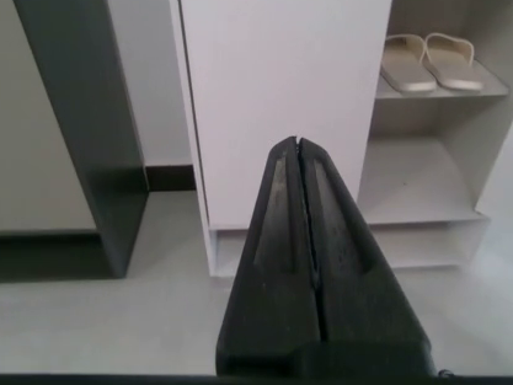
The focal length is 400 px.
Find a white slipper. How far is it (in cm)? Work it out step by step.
Location: (448, 51)
Endpoints: (425, 62), (471, 62)
Size in the image = 471 − 425 = 46 px
Physical size ≈ 7.6 cm
Depth = focal length × physical size / size in the image = 400 × 7.6 / 46 = 66.1 cm
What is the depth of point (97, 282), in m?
0.729
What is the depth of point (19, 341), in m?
0.648
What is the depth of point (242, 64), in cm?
47.8
